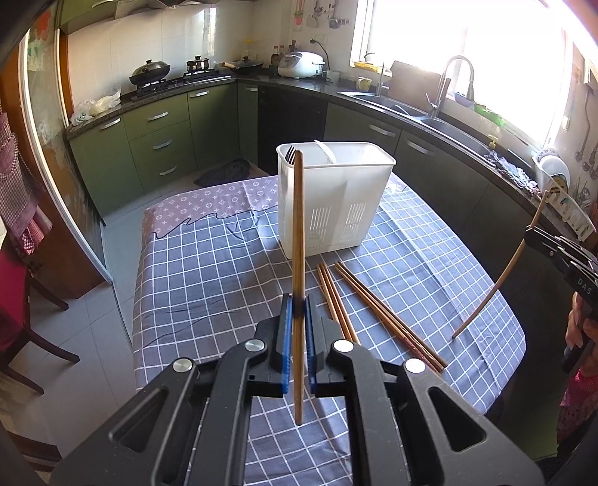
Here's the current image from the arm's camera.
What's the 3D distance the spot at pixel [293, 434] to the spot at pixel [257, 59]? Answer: About 2.342 m, straight-line.
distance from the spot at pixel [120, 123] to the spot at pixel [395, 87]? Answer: 1.722 m or so.
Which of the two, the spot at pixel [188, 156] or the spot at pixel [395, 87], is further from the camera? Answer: The spot at pixel [188, 156], I'd say.
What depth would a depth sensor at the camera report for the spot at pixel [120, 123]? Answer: The camera is 0.979 m from the spot at pixel [120, 123].
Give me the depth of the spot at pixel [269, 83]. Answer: Somewhere near 1.156 m.
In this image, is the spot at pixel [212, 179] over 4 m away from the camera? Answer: no
